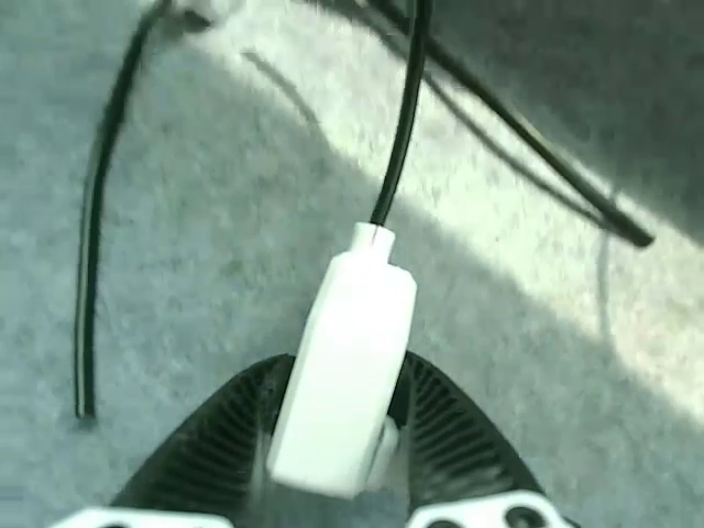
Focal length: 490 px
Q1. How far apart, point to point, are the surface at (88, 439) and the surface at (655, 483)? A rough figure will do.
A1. 17 centimeters.

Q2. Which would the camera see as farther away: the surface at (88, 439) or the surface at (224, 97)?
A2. The surface at (224, 97).

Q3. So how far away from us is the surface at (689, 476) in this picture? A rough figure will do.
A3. 15 centimeters.

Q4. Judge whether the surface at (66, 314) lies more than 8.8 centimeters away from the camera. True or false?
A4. True.

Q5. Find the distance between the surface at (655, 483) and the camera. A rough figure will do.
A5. 15 centimeters.

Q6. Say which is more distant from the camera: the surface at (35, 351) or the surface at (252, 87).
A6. The surface at (252, 87).

